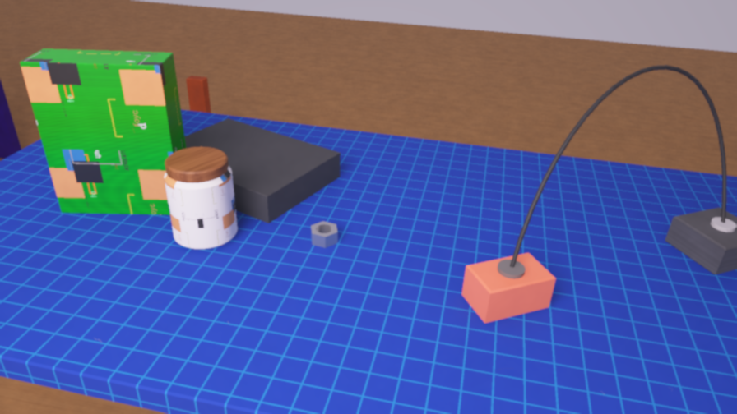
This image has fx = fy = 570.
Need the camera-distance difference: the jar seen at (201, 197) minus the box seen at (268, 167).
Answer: about -0.148 meters
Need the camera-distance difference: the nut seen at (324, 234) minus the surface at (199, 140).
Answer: about -0.170 meters
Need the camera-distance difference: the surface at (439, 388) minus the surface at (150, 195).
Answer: about -0.227 meters
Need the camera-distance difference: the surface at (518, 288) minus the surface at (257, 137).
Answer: about -0.302 meters
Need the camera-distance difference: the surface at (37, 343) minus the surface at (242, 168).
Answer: about -0.244 meters
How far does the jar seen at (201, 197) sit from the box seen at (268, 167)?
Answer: about 0.164 meters
